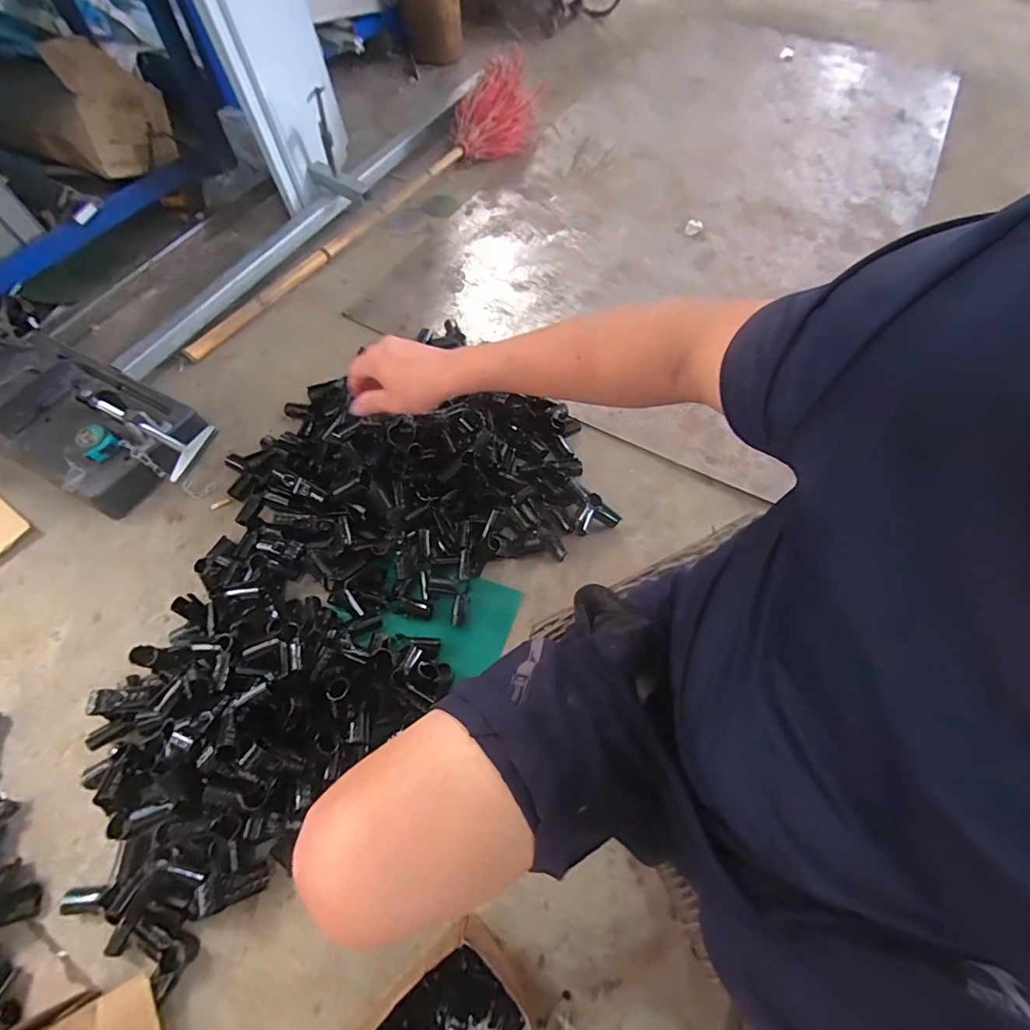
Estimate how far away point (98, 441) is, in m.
0.862
